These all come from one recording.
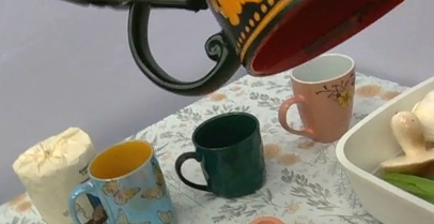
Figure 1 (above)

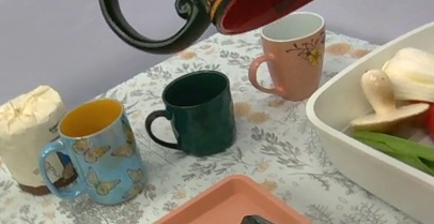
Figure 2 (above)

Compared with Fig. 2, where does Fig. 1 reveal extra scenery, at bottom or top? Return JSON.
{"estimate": "top"}
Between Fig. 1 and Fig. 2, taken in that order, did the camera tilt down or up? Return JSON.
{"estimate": "down"}
